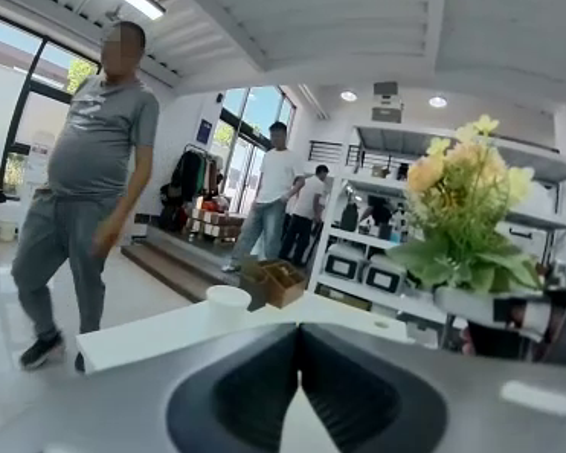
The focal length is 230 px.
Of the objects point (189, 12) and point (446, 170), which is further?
point (189, 12)

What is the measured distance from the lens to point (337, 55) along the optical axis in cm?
206.4

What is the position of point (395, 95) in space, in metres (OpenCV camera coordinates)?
(0.914, -1.056, 1.570)

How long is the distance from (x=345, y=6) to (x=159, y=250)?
3.40 m

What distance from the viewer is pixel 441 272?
18.8cm

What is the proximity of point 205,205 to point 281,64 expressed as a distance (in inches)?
99.30

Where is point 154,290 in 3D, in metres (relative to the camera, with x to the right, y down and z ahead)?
(-1.301, 0.666, 2.163)

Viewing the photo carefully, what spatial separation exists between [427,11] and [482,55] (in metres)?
0.83

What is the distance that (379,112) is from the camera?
166.5 centimetres

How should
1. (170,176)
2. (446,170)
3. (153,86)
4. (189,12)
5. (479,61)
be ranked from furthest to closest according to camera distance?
1. (170,176)
2. (153,86)
3. (189,12)
4. (479,61)
5. (446,170)

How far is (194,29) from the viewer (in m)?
2.02

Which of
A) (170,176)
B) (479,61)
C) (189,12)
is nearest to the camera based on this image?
(479,61)

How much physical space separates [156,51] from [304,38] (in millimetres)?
2199

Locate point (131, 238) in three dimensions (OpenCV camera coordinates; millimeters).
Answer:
(-2346, 219, 3245)

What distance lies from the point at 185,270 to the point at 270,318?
2246 millimetres

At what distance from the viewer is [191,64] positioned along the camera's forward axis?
284.2 centimetres

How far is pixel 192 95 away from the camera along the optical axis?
3706 millimetres

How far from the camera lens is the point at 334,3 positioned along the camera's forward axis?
1.40m

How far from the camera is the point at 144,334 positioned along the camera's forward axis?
0.44 metres

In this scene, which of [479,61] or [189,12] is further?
[189,12]

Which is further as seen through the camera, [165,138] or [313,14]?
[165,138]

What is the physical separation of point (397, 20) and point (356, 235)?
185.5 cm

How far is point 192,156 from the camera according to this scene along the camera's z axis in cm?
374.3
